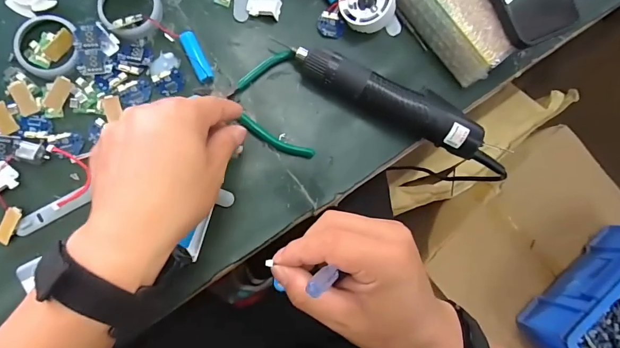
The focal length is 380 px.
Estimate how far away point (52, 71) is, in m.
0.35
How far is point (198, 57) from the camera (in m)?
0.37
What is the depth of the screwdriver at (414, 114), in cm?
38.4
